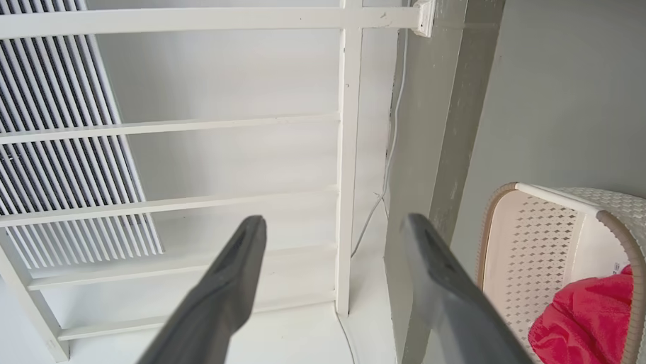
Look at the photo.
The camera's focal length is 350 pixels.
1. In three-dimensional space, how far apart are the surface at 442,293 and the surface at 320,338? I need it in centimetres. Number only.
112
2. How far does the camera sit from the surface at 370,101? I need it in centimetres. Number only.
106
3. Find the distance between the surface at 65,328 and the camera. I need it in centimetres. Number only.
102
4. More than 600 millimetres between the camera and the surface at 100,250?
yes
